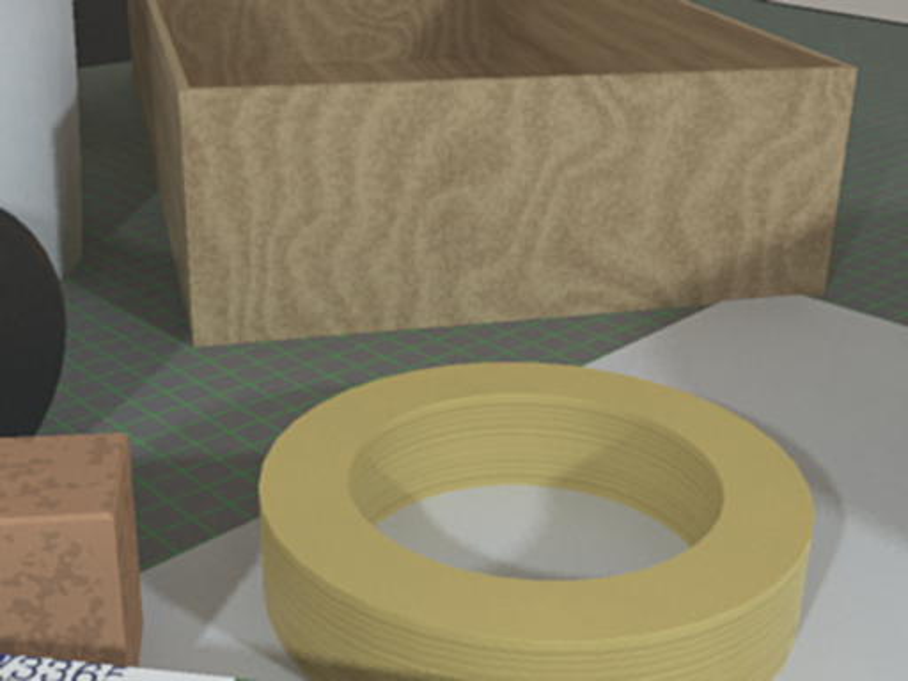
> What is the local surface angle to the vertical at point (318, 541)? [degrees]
90
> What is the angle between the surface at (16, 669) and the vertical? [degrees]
90
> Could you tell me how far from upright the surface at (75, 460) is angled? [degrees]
90
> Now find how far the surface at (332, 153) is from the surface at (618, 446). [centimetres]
13
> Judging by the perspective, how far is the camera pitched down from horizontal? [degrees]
23
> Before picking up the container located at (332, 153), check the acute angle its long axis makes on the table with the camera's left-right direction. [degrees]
75
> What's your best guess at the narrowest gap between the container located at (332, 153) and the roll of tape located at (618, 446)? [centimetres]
8
